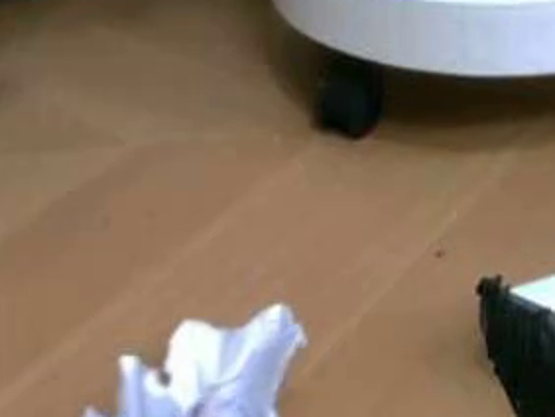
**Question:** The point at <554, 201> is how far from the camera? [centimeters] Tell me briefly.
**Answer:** Estimated at 50.7 cm.

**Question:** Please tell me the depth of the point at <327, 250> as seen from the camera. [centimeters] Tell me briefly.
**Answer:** Its depth is about 47.5 cm.

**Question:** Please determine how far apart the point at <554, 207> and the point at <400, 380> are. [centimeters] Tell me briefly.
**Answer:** Somewhere around 18.0 cm.

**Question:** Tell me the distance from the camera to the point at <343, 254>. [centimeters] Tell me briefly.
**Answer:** It's roughly 47.0 cm from the lens.

